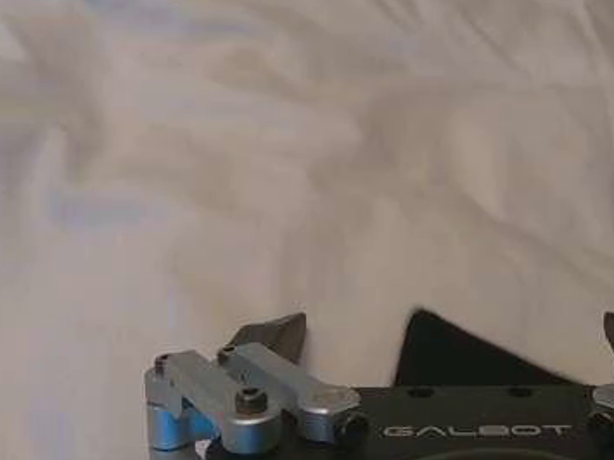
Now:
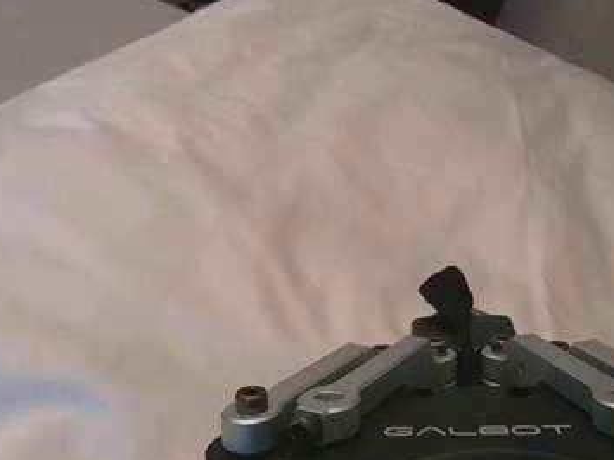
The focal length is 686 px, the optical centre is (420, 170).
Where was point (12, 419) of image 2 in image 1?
[213, 42]
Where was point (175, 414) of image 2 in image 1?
[323, 52]
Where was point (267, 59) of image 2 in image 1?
out of view
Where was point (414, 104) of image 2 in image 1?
out of view
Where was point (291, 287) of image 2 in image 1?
out of view
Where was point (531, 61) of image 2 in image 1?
out of view
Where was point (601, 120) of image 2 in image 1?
out of view
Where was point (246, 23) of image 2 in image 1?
out of view
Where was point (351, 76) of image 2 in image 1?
out of view
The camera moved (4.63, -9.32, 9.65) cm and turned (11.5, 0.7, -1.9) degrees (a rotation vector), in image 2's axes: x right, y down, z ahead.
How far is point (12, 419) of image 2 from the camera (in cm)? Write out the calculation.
In image 1: (213, 42)
Lens distortion: small
Corrected for the turn = (213, 42) rotated by (-11.5, -0.7, 1.9) degrees = (210, 174)
Shift in y = 174 − 419 = -245 px
Pixels from centre = 174 − 170 = 4 px
Depth = (focal length × move down − pixels from centre × move ahead) ÷ shift = (686 × (-9.32) − 4 × 9.65) ÷ (-245) = (-6393.52 − 38.6) ÷ (-245) = -6432.12 ÷ (-245) = 26.3 cm
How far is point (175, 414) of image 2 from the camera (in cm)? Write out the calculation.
In image 1: (323, 52)
Lens distortion: small
Corrected for the turn = (323, 52) rotated by (-11.5, -0.7, 1.9) degrees = (318, 187)
Shift in y = 187 − 414 = -227 px
Pixels from centre = 187 − 170 = 17 px
Depth = (focal length × move down − pixels from centre × move ahead) ÷ shift = (686 × (-9.32) − 17 × 9.65) ÷ (-227) = (-6393.52 − 164.05) ÷ (-227) = -6557.57 ÷ (-227) = 28.9 cm
